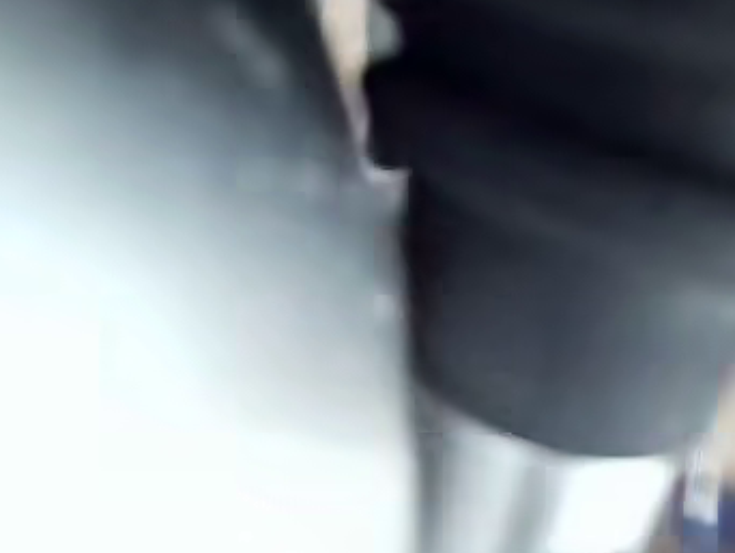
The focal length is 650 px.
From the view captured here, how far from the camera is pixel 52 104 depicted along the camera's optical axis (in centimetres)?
4.2

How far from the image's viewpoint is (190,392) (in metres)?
0.055

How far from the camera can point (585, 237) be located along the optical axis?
51 millimetres

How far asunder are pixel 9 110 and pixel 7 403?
0.063 feet

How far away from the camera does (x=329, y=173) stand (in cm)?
6.2

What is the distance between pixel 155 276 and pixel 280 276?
0.012 metres

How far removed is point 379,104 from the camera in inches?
2.38

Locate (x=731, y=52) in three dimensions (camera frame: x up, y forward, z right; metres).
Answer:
(0.014, 0.040, 0.023)

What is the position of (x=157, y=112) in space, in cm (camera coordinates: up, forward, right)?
(1.1, 4.6, -1.5)

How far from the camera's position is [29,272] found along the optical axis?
46mm

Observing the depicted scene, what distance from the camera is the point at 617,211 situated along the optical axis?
1.88 inches

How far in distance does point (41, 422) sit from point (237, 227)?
0.073 ft

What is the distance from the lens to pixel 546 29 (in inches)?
1.89

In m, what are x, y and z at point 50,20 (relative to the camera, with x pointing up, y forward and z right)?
(0.015, 0.040, -0.019)

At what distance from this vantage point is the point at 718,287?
5.0 centimetres

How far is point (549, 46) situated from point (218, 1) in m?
0.027

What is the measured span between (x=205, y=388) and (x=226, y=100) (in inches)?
0.94
